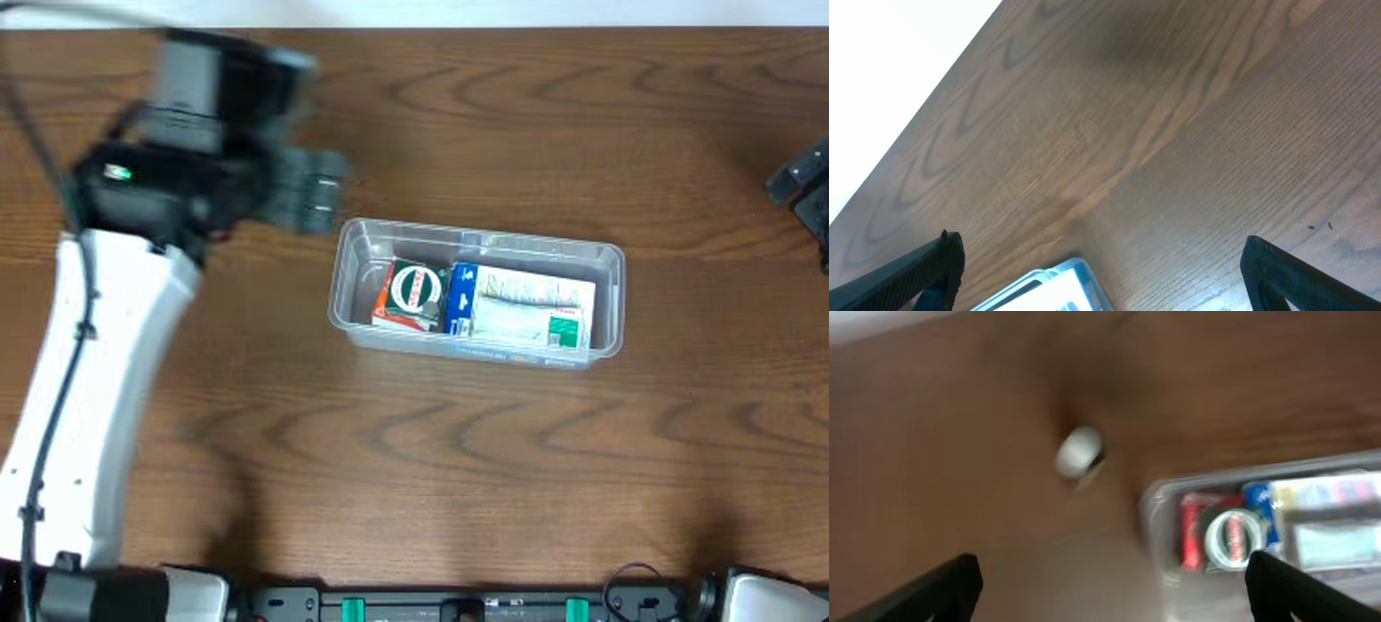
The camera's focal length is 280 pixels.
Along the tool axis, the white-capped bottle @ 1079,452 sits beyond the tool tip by sixteen centimetres.
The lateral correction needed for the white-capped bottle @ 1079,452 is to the left.
